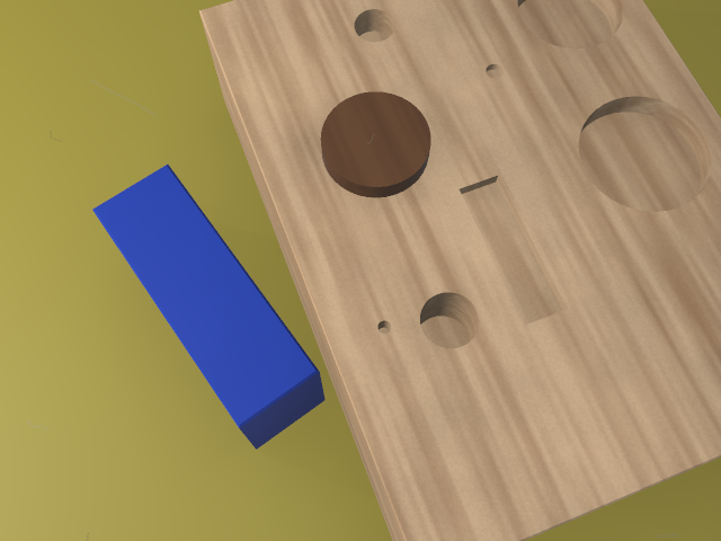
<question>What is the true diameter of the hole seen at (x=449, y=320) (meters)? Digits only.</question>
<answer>0.018</answer>
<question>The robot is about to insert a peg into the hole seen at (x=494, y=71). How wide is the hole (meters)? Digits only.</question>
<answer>0.006</answer>
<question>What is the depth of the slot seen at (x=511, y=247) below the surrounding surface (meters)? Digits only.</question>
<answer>0.005</answer>
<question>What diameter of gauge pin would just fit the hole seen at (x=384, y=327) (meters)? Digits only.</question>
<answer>0.004</answer>
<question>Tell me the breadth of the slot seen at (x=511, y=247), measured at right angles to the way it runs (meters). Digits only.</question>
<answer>0.014</answer>
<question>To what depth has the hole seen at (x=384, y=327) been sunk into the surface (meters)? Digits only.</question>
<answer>0.007</answer>
